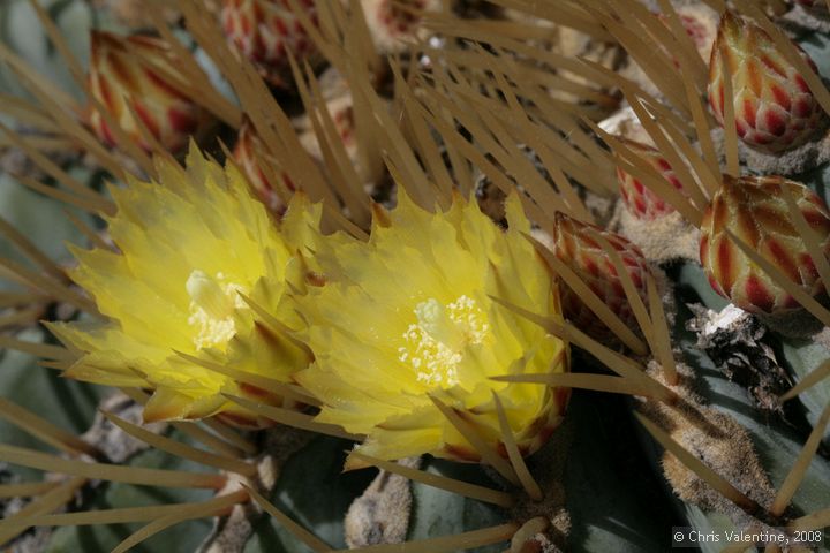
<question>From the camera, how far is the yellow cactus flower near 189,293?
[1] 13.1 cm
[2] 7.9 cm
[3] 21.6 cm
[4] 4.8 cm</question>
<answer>3</answer>
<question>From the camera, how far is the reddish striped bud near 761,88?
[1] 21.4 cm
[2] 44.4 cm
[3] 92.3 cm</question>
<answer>1</answer>
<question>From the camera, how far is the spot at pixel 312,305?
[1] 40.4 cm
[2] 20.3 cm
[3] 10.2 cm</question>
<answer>2</answer>
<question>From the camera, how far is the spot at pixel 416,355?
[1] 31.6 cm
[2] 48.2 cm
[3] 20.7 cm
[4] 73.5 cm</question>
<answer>3</answer>
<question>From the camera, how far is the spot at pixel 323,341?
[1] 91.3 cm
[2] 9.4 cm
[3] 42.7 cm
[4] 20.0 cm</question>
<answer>4</answer>
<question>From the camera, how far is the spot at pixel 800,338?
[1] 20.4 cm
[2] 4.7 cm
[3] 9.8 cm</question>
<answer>1</answer>
